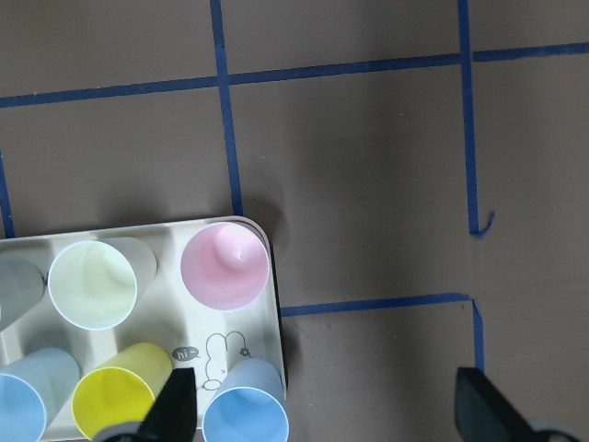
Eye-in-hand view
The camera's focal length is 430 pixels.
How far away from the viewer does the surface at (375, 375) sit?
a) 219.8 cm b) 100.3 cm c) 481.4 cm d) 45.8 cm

d

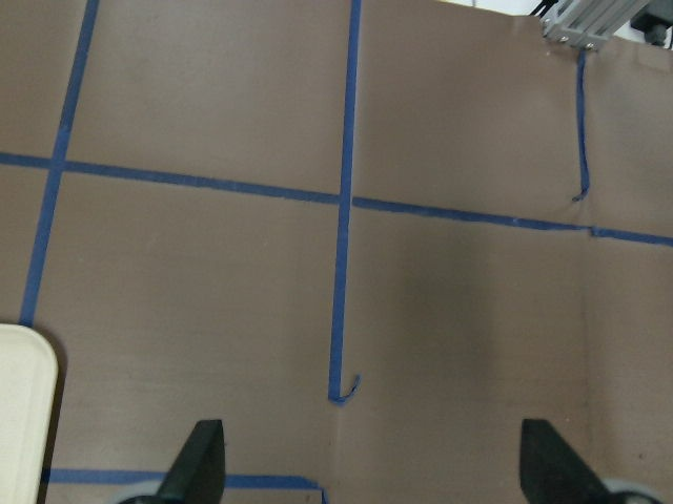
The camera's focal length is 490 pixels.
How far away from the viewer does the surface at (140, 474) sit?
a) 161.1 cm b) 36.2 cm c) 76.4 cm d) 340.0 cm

b

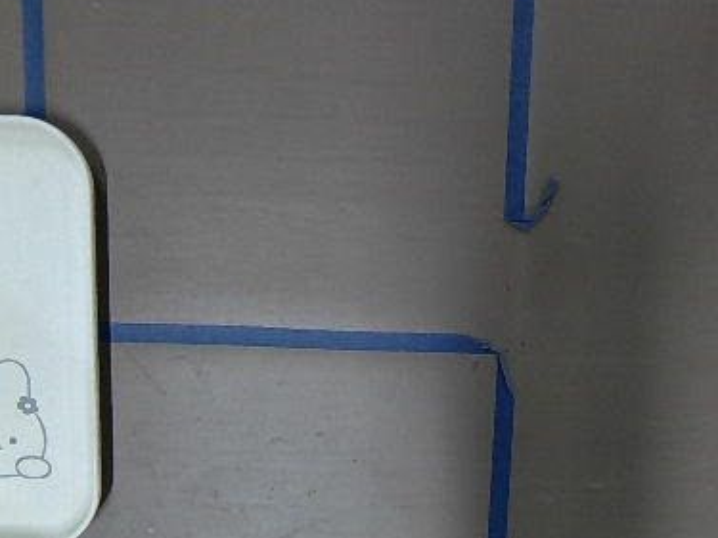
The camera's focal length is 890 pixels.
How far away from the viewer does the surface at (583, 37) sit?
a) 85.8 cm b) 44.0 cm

b

